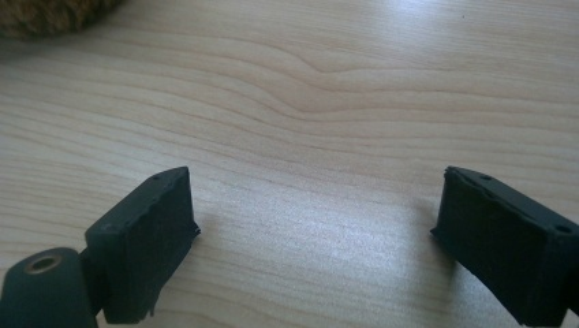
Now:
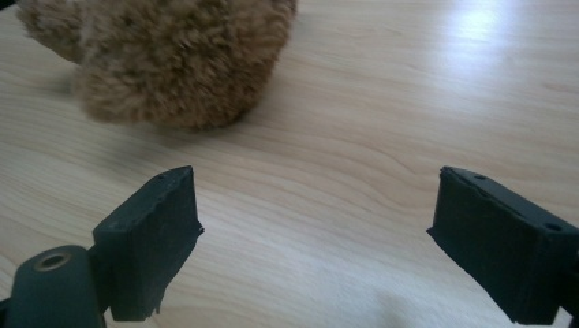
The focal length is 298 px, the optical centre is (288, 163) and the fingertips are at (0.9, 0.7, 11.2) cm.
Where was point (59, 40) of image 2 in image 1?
out of view
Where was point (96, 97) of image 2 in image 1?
out of view
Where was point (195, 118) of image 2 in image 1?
[16, 12]
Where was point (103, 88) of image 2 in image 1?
out of view
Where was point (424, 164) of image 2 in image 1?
[333, 60]
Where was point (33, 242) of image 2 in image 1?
out of view
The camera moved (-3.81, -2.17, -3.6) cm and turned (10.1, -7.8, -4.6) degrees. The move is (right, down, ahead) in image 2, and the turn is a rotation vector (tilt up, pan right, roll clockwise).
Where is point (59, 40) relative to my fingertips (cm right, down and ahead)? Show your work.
Same point in image 1: out of view, so can't triangulate
Depth ≈ 23.3 cm
Right of the camera ≈ -18.2 cm
Down from the camera ≈ -9.8 cm
From the fingertips = (right, down, depth) - fingertips = (-18.2, -9.8, 23.3) - (0.9, 0.7, 11.2) = (-19.1, -10.5, 12.1) cm
Between the fingers? no
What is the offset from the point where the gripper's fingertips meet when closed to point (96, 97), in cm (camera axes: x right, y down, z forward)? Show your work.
Same point in image 1: out of view, so can't triangulate
Depth ≈ 16.9 cm
Right of the camera = (x - centre x) * depth / focal length = (96 - 288) * 16.9 / 298 = -10.9 cm
Down from the camera = (y - centre y) * depth / focal length = (97 - 163) * 16.9 / 298 = -3.7 cm
From the fingertips = (right, down, depth) - fingertips = (-10.9, -3.7, 16.9) - (0.9, 0.7, 11.2) = (-11.8, -4.4, 5.7) cm
Between the fingers? no
